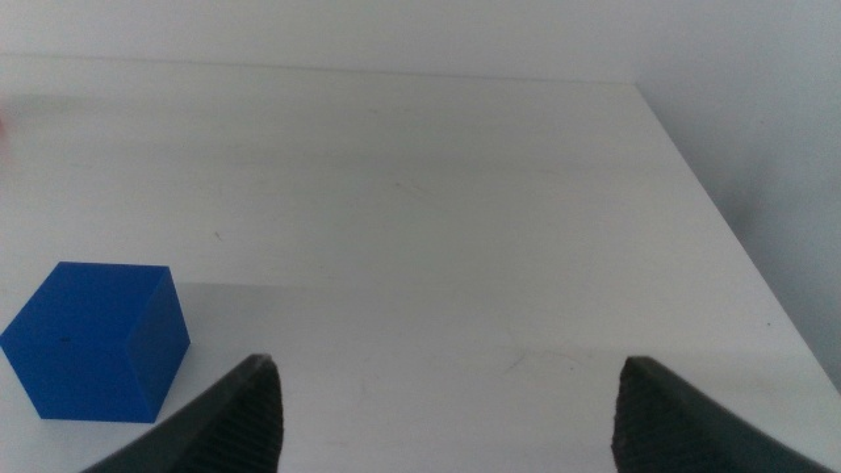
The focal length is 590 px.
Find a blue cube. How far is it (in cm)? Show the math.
Location: (96, 343)
Edge pixels: (91, 421), (98, 263)
Size in pixels = sqrt((98 - 91)^2 + (421 - 263)^2) = 158 px
True size: about 7.0 cm
Distance = focal length * true size / size in pixels = 590 * 7.0 / 158 = 26.1 cm
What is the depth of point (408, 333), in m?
0.32
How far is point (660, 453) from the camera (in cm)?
9.8
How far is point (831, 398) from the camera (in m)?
0.29
